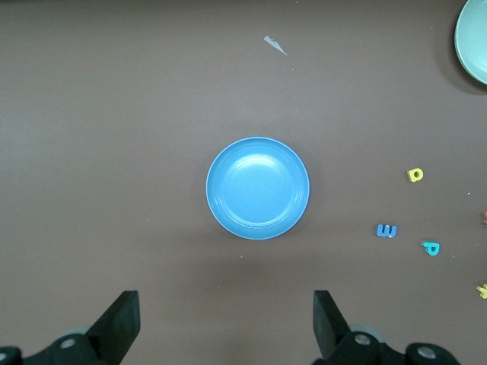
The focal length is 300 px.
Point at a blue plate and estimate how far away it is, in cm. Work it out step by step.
Pixel: (257, 188)
Edges: (205, 188), (309, 188)
Span in pixels = 309 - 205 = 104 px
True span: about 19.8 cm
Depth = focal length * true span / span in pixels = 300 * 19.8 / 104 = 57.1 cm
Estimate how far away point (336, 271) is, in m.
0.59
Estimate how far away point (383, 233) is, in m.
0.58
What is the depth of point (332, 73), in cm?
56.6
